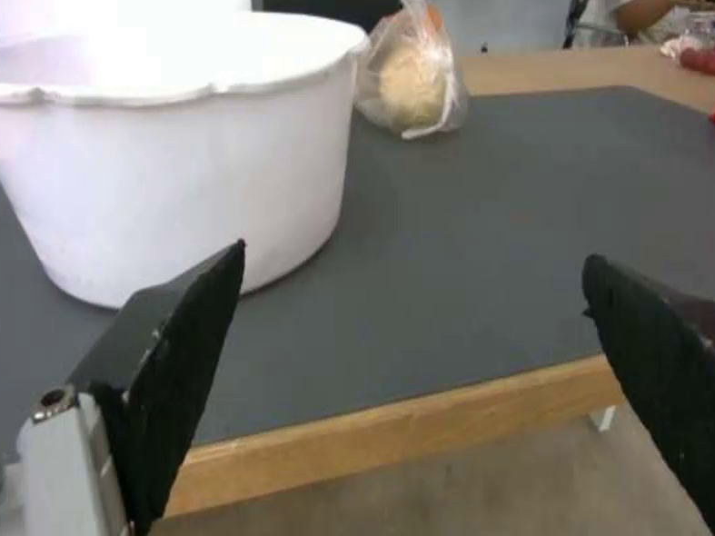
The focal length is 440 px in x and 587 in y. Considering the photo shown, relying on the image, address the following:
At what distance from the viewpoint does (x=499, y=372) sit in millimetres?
209

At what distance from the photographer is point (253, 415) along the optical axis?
0.644 ft

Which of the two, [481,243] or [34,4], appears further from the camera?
[34,4]

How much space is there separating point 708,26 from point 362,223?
2.442 ft

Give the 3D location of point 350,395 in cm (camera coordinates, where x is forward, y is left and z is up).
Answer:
(20.2, 0.3, -4.3)

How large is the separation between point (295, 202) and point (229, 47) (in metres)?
0.174

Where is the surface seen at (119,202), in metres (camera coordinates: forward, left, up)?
(0.218, 0.114, 0.024)

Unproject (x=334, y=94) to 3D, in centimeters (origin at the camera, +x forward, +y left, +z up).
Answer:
(25.4, 1.2, 7.5)

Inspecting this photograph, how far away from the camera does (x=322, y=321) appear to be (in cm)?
24.1

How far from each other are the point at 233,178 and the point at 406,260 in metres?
0.114

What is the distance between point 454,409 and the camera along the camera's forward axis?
0.661 feet

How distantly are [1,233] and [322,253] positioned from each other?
22.5 cm

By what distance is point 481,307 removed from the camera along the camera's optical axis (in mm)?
245

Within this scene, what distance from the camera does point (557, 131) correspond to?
1.528 ft

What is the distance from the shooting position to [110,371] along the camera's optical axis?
0.280 feet

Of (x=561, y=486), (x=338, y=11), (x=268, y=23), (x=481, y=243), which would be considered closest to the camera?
(x=481, y=243)

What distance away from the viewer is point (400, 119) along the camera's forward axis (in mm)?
439

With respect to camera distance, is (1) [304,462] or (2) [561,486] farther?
(2) [561,486]

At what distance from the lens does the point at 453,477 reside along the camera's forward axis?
1213 mm

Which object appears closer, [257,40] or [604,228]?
[604,228]

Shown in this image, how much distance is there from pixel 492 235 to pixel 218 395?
19.4cm

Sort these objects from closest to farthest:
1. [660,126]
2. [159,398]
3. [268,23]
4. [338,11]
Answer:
[159,398] → [268,23] → [660,126] → [338,11]

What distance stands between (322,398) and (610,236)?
0.728ft
